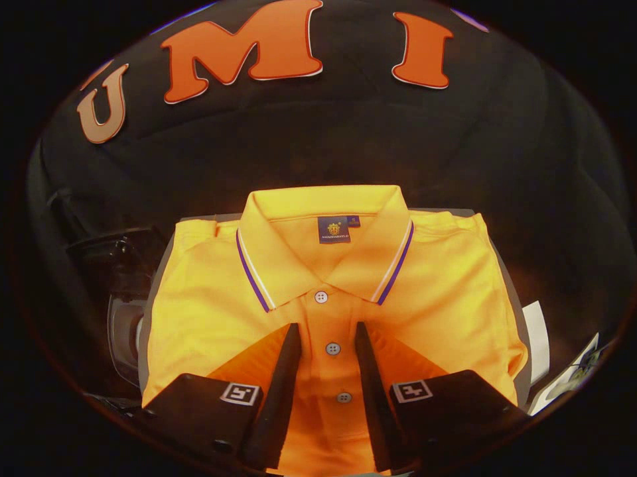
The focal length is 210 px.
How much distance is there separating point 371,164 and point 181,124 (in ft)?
1.681

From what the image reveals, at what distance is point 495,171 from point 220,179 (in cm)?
90.9

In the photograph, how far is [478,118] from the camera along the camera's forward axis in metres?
0.376

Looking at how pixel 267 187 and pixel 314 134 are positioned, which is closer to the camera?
pixel 314 134

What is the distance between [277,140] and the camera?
0.455 metres

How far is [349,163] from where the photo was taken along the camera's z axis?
524 millimetres

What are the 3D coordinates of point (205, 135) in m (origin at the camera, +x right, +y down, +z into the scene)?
(-0.278, -0.287, 0.405)

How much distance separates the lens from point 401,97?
1.199 feet

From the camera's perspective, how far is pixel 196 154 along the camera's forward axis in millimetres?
443

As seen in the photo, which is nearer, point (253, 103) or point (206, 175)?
point (253, 103)

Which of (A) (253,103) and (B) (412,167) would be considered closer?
(A) (253,103)

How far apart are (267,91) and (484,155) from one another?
0.663 meters

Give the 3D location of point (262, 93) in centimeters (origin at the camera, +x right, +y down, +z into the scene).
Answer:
(-12.6, -36.3, 34.4)

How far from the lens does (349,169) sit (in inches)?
21.28

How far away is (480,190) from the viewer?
60.6 cm

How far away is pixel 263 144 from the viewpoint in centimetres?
45.8

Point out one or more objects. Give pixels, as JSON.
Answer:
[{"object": "grey board", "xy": [511, 298]}]

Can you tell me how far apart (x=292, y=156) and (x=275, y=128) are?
97 millimetres
